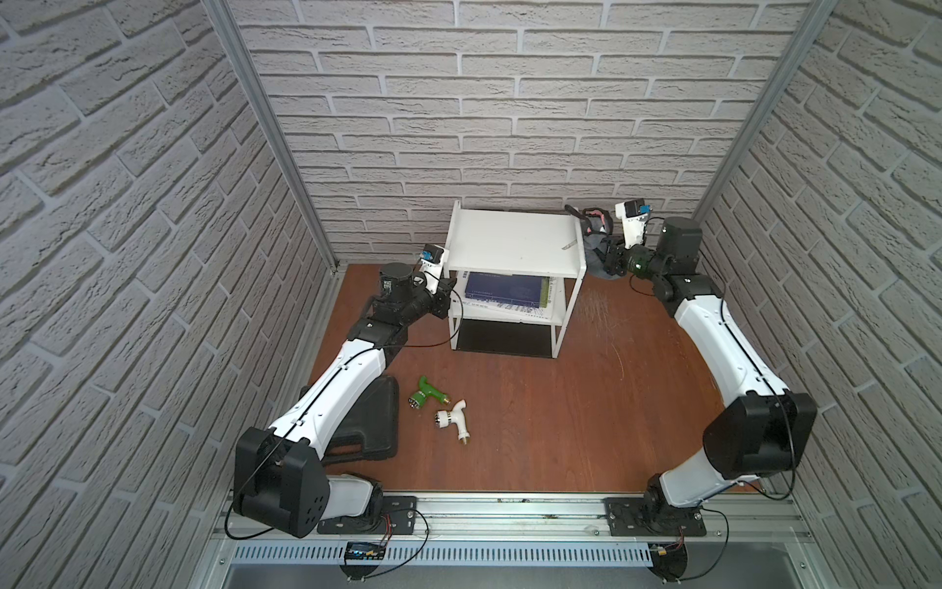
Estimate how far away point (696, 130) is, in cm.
91.1
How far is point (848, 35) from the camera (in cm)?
66.2
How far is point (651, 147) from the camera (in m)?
0.95
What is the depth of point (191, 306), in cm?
65.8
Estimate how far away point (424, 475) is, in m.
0.81
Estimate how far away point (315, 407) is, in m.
0.46
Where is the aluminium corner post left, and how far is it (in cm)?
(218, 11), 69.9 cm
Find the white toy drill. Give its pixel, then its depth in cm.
(443, 418), 85.9 cm
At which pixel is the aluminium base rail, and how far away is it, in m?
(493, 520), 0.761 m
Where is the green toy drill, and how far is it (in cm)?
(426, 389), 92.3 cm
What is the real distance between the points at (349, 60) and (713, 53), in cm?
80.0
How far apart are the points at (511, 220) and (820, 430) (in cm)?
76.5
